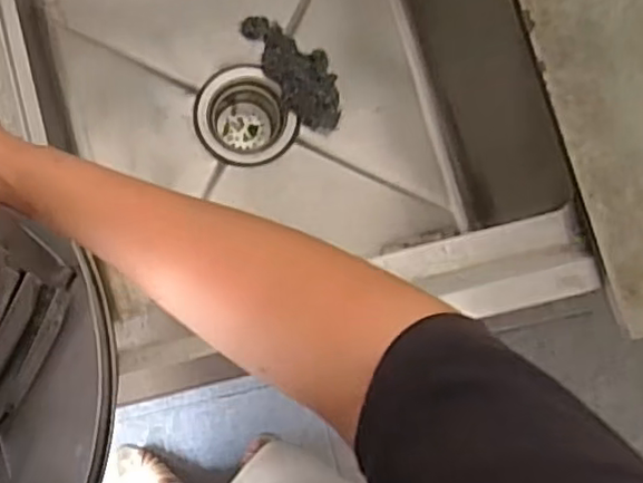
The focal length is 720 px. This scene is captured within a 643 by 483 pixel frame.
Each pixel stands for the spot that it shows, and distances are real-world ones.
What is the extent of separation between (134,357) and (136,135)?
12.25 inches

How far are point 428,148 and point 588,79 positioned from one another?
8.67 inches

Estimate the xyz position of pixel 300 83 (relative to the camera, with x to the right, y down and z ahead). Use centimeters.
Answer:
(-2.8, -16.9, 79.5)

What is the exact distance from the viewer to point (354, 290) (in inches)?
12.93

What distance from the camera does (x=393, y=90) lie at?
33.22 inches

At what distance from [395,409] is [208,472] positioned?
1058 mm

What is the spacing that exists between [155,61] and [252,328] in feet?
1.839

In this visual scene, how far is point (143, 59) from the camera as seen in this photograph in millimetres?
808

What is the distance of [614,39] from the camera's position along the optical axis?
2.082 ft

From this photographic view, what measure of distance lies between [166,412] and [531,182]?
2.663 ft

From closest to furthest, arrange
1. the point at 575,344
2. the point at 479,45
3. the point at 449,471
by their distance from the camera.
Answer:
the point at 449,471
the point at 479,45
the point at 575,344

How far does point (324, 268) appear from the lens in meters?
0.330

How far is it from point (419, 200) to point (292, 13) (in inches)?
10.18

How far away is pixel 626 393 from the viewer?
145.2 centimetres

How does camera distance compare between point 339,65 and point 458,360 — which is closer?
point 458,360

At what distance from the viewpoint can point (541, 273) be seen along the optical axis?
61.5 cm

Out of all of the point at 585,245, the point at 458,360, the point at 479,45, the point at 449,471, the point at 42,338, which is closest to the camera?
the point at 449,471

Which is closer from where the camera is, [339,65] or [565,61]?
[565,61]

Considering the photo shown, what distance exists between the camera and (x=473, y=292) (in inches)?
23.99

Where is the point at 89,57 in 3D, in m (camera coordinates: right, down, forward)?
(-0.262, -0.208, 0.787)

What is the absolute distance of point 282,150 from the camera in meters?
0.803

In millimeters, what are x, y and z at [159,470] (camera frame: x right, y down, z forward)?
(-289, 411, 1234)

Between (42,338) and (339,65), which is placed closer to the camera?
(42,338)
